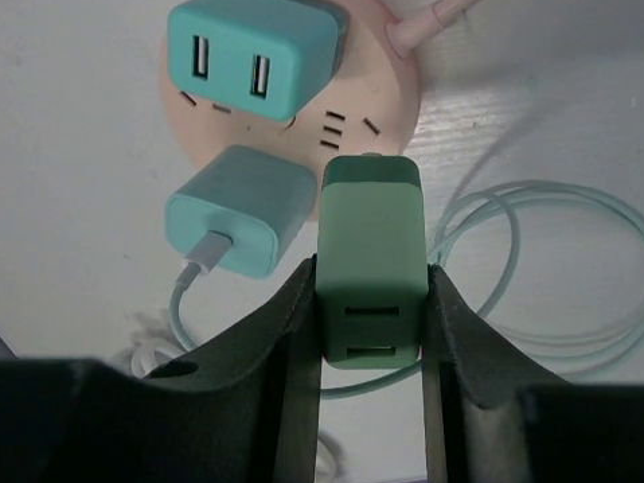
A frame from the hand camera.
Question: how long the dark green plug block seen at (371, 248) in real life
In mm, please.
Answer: approx. 55 millimetres

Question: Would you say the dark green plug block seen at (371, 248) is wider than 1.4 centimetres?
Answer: yep

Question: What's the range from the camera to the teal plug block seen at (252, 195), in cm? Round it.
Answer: approx. 19 centimetres

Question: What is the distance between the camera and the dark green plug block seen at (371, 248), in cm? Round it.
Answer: approx. 13 centimetres

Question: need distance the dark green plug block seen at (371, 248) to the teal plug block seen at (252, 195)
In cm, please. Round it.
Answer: approx. 8 centimetres

